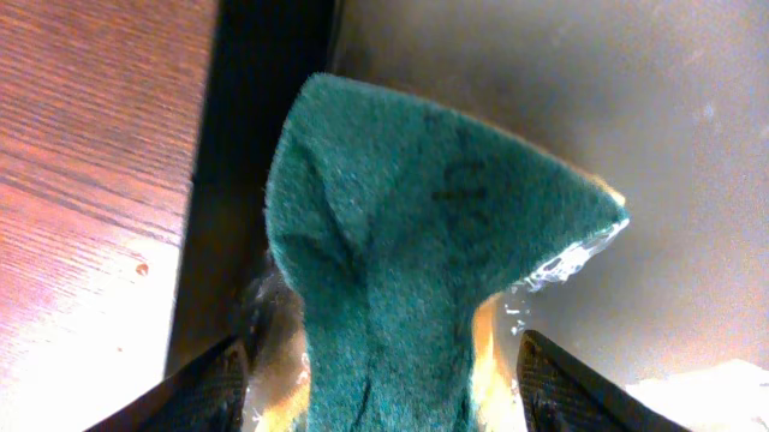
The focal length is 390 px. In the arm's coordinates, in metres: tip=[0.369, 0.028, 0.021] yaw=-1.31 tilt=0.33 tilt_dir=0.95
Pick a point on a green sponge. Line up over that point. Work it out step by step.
Green sponge: at (425, 210)
Where the gripper would land: (381, 354)
Gap right in the picture ≈ 0.010 m
Gap up in the picture ≈ 0.038 m
Picture right, in the arm's axes = (cos(yaw), sin(yaw)) = (cos(-1.31), sin(-1.31)) = (0.258, -0.966)
Picture up, in the arm's axes = (-sin(yaw), cos(yaw)) = (0.966, 0.258)
Move = gap right × picture right + gap up × picture up = 0.010 × (0.258, -0.966) + 0.038 × (0.966, 0.258) = (0.039, 0.000) m
Goal = tip + move = (0.369, 0.028) + (0.039, 0.000) = (0.408, 0.028) m
Length of the move = √(0.039² + 0.000²) = 0.039 m
Lined up before the move (within 0.02 m)? 0.039 ≥ 0.02, so no
